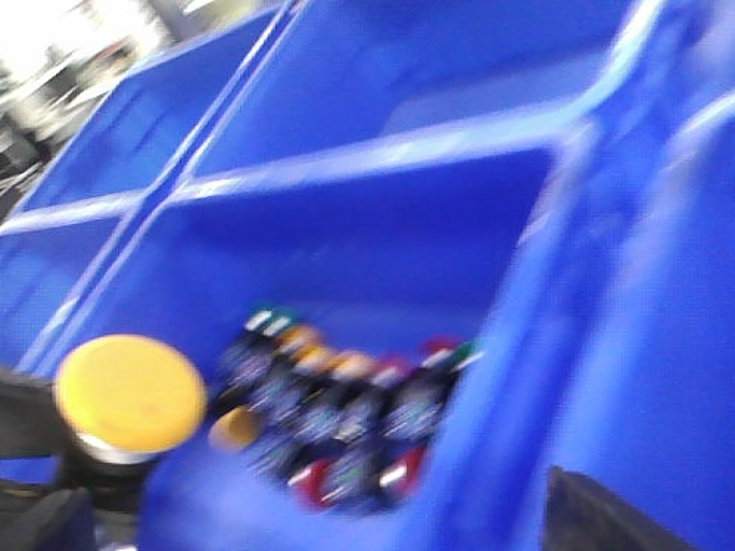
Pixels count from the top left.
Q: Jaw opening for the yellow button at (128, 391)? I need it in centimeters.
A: 3.9cm
